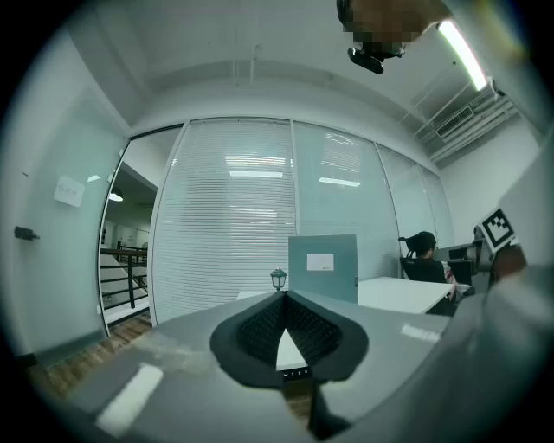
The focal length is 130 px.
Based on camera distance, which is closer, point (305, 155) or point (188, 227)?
point (188, 227)

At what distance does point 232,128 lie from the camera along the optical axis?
1033 mm

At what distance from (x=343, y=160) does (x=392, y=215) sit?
29.44 inches

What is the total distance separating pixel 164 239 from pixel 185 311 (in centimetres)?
53.4

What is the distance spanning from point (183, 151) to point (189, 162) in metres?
0.16

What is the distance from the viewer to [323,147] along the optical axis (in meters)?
1.10

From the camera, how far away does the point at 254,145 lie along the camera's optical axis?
101.8cm

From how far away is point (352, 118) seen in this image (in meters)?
1.28

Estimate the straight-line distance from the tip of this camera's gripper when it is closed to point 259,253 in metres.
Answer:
0.76

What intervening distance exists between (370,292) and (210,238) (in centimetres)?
107.0

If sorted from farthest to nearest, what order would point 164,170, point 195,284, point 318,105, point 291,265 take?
point 318,105, point 164,170, point 195,284, point 291,265

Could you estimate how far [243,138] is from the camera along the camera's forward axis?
40.23 inches

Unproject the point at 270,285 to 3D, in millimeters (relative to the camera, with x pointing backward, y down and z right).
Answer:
(-808, 413, -55)

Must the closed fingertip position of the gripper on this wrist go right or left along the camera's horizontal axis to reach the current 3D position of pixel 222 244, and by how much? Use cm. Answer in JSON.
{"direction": "left", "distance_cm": 38.6}

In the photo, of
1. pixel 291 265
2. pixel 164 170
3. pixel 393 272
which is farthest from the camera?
pixel 393 272

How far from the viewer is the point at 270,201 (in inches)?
36.63

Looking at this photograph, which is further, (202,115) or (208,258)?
(202,115)

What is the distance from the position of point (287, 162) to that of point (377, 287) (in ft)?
3.76

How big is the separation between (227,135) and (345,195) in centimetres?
117.7

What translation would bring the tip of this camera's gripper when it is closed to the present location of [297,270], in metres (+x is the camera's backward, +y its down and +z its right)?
(-0.316, 0.107, 0.054)

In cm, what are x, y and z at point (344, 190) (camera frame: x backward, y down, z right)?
(-103.3, -27.9, 56.5)

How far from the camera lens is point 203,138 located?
3.190 ft

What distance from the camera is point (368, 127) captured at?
1.29m

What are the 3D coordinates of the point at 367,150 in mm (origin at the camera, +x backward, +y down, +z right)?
(-1203, -833, 1004)

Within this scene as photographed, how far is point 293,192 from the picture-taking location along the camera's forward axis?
0.97 m

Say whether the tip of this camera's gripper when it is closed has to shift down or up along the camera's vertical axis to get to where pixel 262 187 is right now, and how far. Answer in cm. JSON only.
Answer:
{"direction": "up", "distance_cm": 32.1}

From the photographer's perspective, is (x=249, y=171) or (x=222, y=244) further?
(x=249, y=171)
